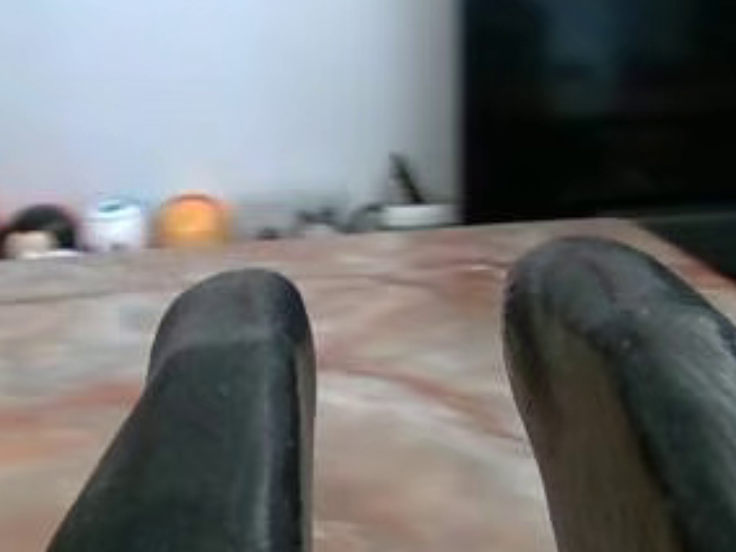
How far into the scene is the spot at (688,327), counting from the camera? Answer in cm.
7.5 cm from the camera.
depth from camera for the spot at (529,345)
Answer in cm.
Around 9.7 cm.
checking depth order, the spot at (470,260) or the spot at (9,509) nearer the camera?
The closer one is the spot at (9,509).
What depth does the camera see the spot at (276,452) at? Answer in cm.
Close to 6.6 cm.
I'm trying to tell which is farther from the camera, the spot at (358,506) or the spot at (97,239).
Probably the spot at (97,239).
